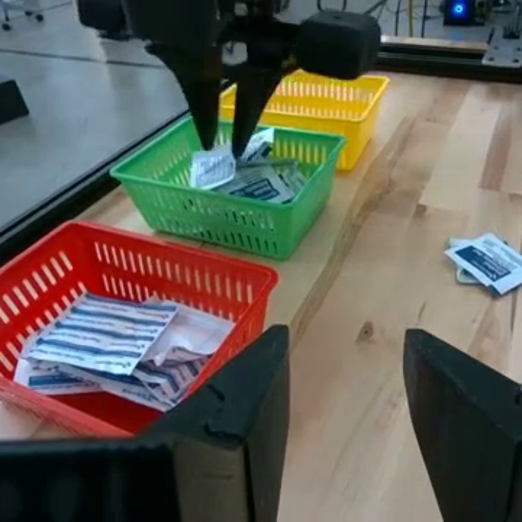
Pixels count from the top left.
**Question:** Tell me the sideways offset of the red basket near <74, 276> relative to the end effector.
**Answer:** 16.1 cm left

